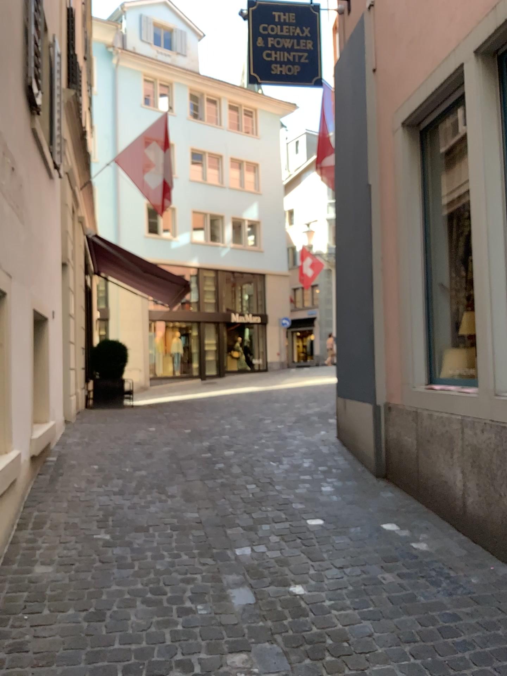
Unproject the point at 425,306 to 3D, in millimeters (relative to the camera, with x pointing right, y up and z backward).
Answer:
(1289, 224, -4312)

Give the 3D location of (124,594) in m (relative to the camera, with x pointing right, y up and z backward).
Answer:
(-0.64, -1.26, -2.79)

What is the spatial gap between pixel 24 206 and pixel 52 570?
2.58 metres

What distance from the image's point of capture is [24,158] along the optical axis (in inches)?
167

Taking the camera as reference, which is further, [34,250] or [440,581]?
[34,250]

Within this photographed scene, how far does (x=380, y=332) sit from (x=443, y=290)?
31.3 inches

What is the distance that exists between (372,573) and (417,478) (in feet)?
4.23

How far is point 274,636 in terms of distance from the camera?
2.47 metres

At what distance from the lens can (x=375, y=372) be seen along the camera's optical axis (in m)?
4.91

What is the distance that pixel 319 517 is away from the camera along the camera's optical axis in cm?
380

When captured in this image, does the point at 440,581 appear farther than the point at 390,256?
No

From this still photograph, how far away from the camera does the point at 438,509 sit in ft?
12.5

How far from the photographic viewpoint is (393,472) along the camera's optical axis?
4520 mm

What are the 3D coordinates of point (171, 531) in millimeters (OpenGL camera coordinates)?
(-520, -1221, -3580)

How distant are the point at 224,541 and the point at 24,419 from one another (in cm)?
165

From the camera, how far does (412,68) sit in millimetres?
4223

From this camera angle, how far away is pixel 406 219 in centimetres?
448

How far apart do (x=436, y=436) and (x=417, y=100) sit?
7.74 feet

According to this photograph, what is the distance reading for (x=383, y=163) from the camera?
4887mm

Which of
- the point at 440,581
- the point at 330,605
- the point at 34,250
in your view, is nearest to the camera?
the point at 330,605

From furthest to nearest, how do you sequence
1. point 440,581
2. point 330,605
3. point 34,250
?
point 34,250, point 440,581, point 330,605

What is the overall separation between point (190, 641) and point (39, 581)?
0.94 m
